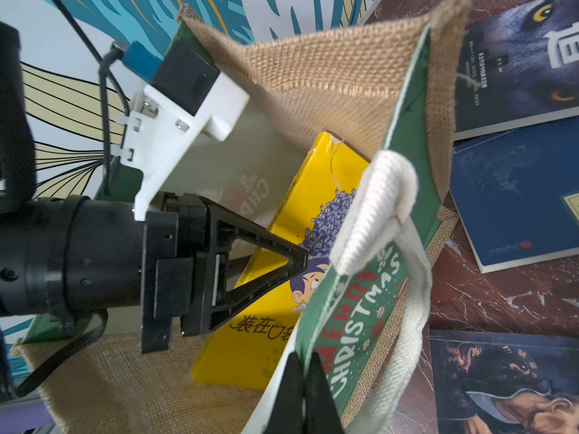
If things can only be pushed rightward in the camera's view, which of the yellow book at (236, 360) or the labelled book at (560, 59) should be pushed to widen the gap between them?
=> the labelled book
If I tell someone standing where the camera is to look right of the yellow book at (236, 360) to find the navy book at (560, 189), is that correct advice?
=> yes
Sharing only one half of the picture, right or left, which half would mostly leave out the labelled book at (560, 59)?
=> left
